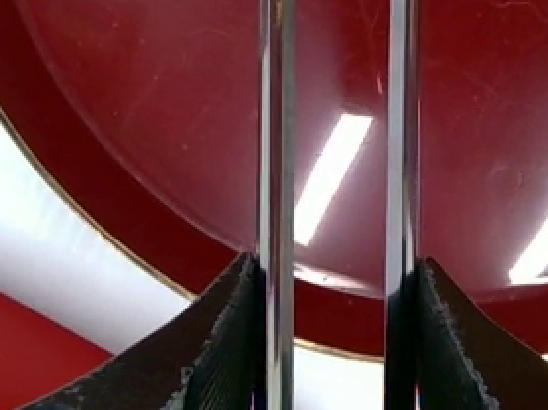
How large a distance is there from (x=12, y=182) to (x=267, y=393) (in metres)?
0.18

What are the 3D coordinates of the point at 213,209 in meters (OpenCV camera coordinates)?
(-0.020, 0.001, 0.265)

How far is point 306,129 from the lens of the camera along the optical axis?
0.25 m

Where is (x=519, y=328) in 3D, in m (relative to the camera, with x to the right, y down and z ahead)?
(0.079, 0.040, 0.245)

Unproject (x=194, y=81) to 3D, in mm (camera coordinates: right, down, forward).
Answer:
(-25, -40, 251)

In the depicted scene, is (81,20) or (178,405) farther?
(81,20)

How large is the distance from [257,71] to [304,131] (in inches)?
0.95

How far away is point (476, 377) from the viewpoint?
0.09 m

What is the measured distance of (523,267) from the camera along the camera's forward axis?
24.9 cm

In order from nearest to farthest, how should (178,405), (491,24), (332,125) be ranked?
1. (178,405)
2. (491,24)
3. (332,125)

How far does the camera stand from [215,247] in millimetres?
266

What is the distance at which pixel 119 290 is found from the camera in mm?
289

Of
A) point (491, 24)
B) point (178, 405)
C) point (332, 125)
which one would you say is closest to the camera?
point (178, 405)

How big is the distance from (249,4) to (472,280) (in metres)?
0.12

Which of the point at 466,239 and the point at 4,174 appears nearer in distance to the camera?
the point at 466,239

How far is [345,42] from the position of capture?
0.24 metres

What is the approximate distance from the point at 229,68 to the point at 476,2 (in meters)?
0.08

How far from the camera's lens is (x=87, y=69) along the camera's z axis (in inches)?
10.06

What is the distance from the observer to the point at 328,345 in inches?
9.80

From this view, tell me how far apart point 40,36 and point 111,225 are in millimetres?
65

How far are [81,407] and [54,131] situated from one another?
0.602 ft

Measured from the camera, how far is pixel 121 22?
248 millimetres
